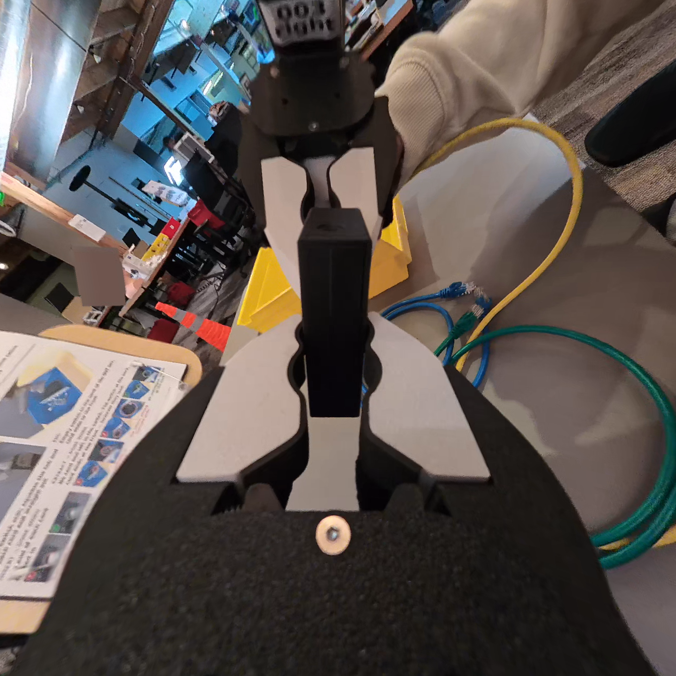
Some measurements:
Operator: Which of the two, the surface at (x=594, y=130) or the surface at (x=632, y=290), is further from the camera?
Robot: the surface at (x=594, y=130)
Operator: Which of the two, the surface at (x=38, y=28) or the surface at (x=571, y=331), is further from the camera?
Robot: the surface at (x=38, y=28)
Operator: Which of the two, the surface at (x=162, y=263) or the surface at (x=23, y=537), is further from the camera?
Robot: the surface at (x=162, y=263)
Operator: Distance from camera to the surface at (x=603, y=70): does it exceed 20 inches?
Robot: yep
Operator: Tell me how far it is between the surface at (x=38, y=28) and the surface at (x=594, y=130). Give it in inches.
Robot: 210.1 inches
